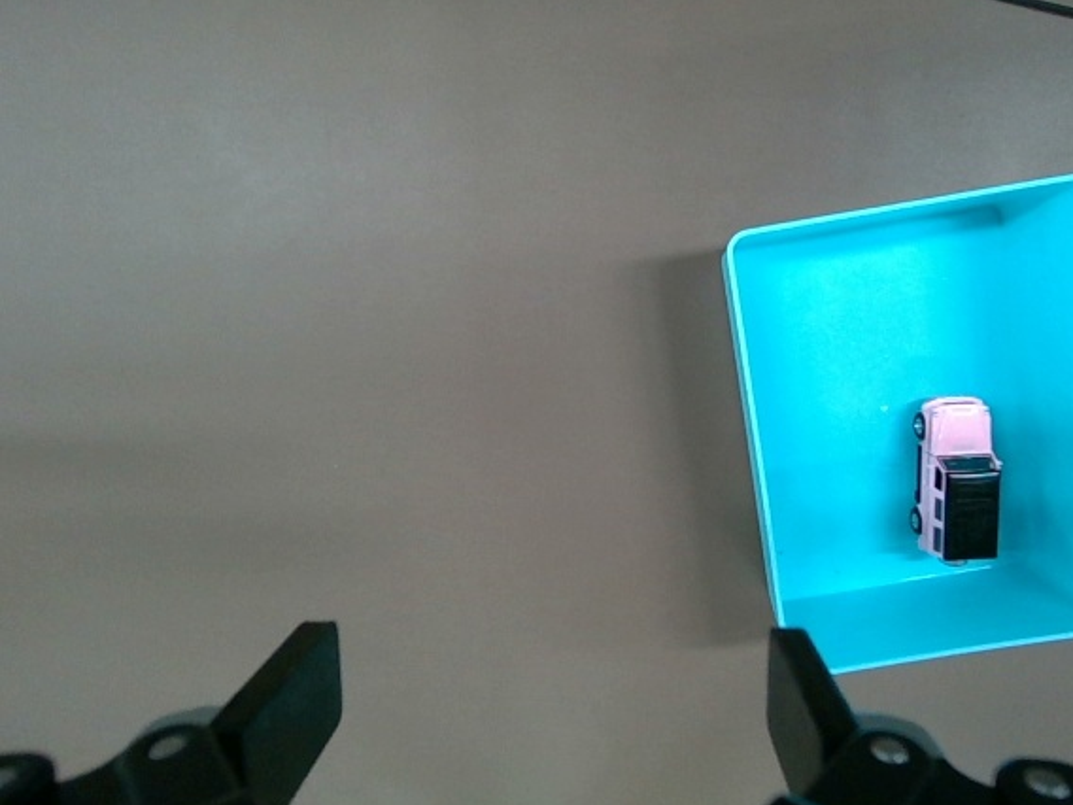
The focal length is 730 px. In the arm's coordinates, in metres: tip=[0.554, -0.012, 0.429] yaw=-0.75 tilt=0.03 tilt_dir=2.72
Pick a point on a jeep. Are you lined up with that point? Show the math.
Jeep: at (958, 477)
Going straight down, the gripper lands at: (604, 388)
Error right in the picture ≈ 0.253 m
Error up in the picture ≈ -0.060 m
Picture right, in the arm's axes = (cos(yaw), sin(yaw)) = (cos(-0.75), sin(-0.75)) = (0.732, -0.682)
Picture up, in the arm's axes = (-sin(yaw), cos(yaw)) = (0.682, 0.732)
Move = error right × picture right + error up × picture up = 0.253 × (0.732, -0.682) + (-0.060) × (0.682, 0.732) = (0.144, -0.216) m
New position = tip + move = (0.554, -0.012) + (0.144, -0.216) = (0.698, -0.228) m
Length of the move = √(0.144² + (-0.216)²) = 0.260 m
Lined up (within 0.02 m)? 0.260 ≥ 0.02, so no
